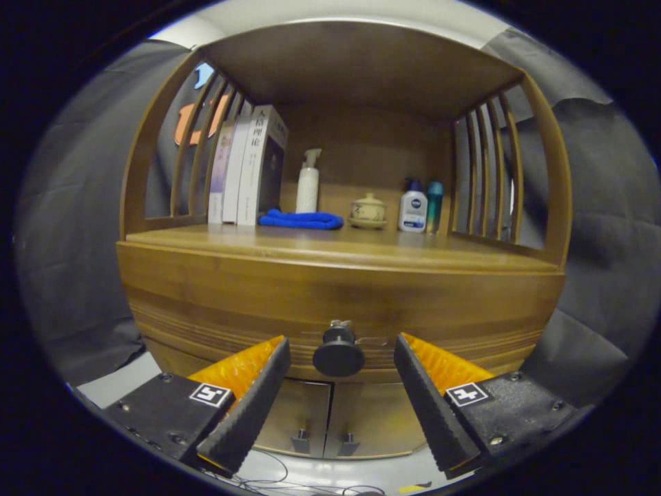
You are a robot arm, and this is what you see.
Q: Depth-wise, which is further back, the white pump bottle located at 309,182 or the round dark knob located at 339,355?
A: the white pump bottle
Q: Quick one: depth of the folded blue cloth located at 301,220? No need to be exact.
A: 0.39 meters
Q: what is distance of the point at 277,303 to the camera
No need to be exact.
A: 0.18 meters
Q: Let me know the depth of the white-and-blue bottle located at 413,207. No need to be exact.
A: 0.47 meters
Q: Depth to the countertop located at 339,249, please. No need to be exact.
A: 0.20 meters
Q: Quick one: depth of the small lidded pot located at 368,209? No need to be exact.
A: 0.45 meters
